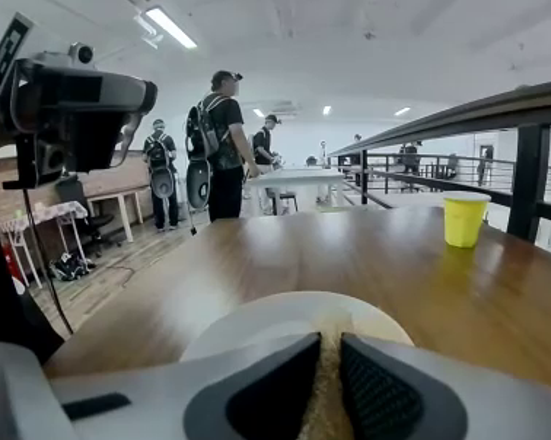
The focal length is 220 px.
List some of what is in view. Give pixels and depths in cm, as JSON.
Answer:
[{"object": "plate", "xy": [252, 325], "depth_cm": 16.4}]

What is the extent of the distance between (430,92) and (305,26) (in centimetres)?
269.7

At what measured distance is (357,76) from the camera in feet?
11.465

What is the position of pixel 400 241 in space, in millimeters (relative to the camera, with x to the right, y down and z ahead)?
(198, 34, 311)

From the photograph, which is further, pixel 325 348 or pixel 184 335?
pixel 184 335

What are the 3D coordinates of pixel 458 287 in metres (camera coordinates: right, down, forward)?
(0.185, 0.072, 0.168)

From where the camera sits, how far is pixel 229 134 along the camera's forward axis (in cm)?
179.4

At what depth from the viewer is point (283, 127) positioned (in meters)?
4.557

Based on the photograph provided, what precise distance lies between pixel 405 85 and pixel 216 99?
3.700 m

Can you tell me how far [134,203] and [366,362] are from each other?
4436 mm

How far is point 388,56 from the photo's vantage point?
310.0 cm

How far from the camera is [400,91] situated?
11.213ft

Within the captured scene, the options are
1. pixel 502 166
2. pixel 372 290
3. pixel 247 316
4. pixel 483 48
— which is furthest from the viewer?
pixel 502 166

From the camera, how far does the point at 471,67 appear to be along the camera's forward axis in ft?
8.703

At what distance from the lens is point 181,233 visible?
3.131m

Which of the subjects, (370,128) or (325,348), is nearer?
(325,348)

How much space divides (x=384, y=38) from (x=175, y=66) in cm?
403.4

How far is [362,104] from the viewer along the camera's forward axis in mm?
3799
